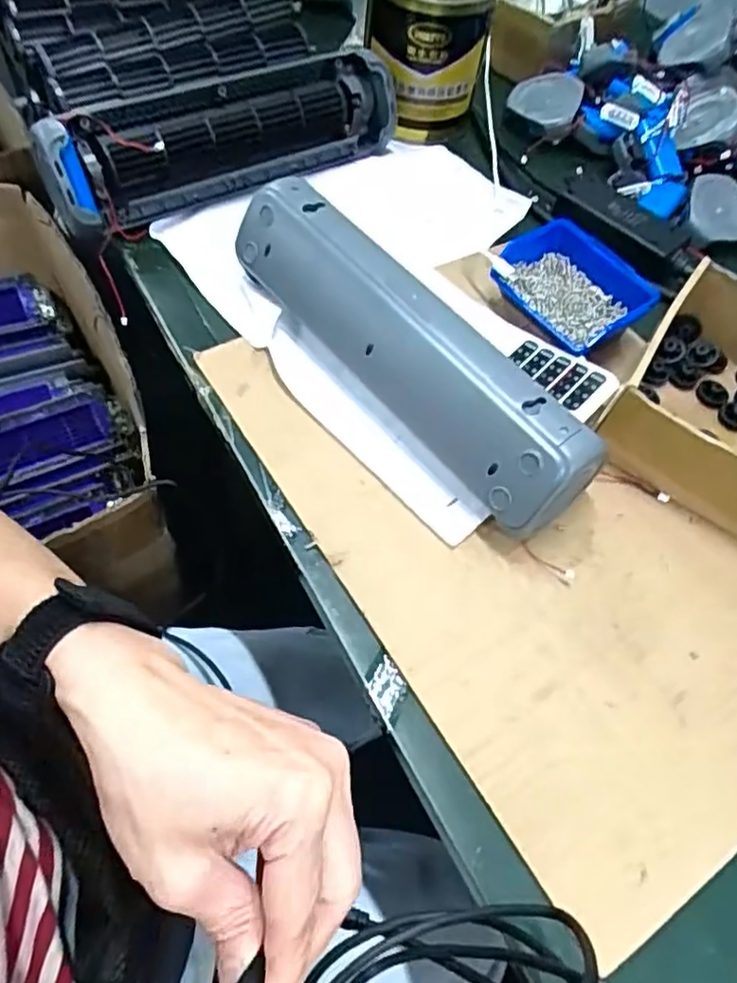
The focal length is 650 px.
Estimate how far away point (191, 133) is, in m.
0.507
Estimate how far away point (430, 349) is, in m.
0.397
